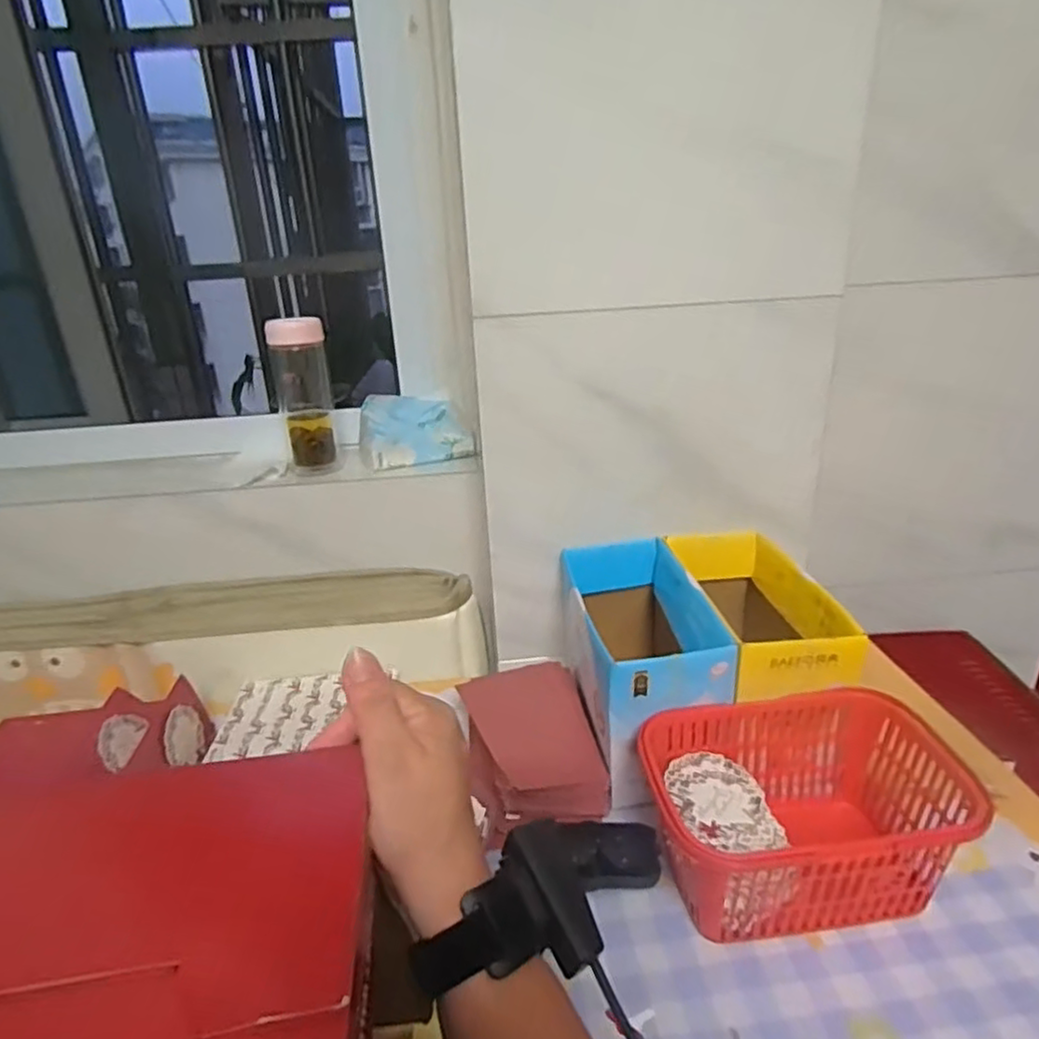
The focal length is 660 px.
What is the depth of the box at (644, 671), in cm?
67.4
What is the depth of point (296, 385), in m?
0.786
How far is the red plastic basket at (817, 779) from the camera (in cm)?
52.2
